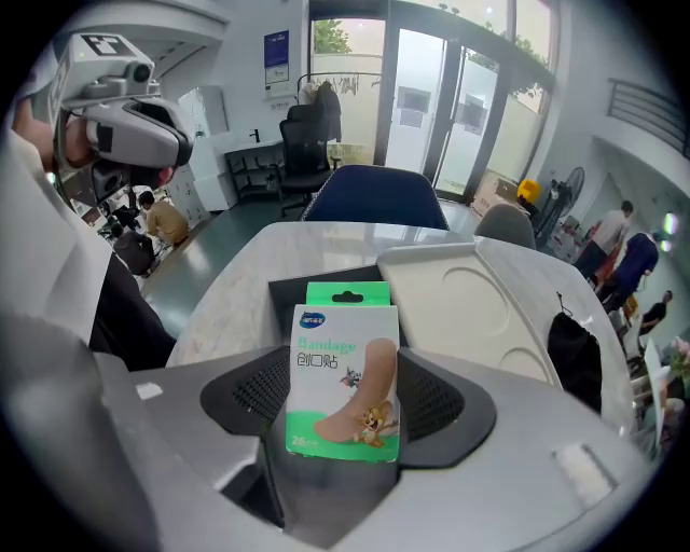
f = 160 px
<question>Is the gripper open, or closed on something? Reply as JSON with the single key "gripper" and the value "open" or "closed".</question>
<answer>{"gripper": "closed"}</answer>
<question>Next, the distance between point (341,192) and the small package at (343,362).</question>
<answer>427 mm</answer>
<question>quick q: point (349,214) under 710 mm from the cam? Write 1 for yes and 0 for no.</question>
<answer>1</answer>
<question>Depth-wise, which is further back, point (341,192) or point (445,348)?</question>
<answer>point (341,192)</answer>
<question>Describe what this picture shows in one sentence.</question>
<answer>A gripper holds a green and white box of bandages over a pale table in a bright room, with chairs, glass doors and several people in the background.</answer>
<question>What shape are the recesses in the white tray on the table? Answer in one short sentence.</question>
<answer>The recesses are round.</answer>
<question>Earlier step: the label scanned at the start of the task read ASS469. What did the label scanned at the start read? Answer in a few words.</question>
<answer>It read ASS469.</answer>
